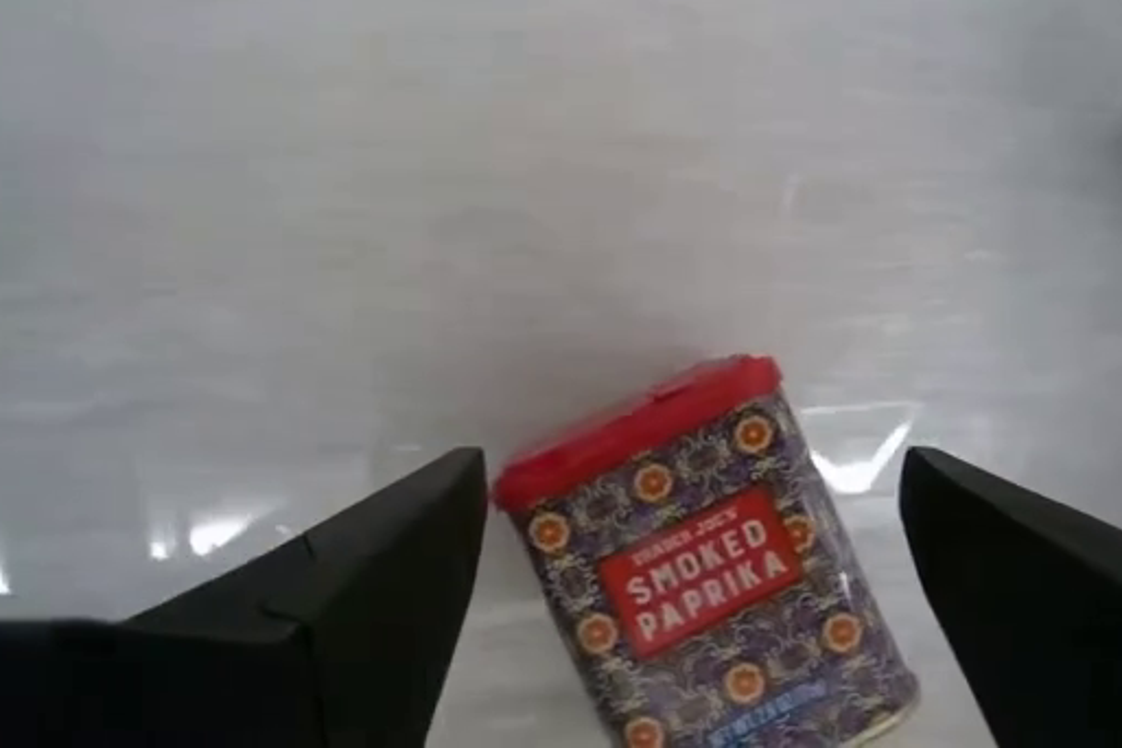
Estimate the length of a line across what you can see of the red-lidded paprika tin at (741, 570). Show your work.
Physical size ≈ 5.8 cm
Edges: (570, 646), (841, 526)
Apparent size = √((841 - 570)² + (646 - 526)²) = 296 px
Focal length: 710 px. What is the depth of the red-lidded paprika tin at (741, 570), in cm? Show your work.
Depth = focal length · physical size / apparent size = 710 · 5.8 / 296 = 13.9 cm
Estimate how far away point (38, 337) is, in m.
0.17
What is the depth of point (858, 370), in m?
0.20
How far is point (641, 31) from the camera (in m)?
0.19
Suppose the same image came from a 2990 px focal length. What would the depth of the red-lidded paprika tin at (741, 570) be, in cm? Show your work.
Depth = focal length · physical size / apparent size = 2990 · 5.8 / 296 = 58.6 cm
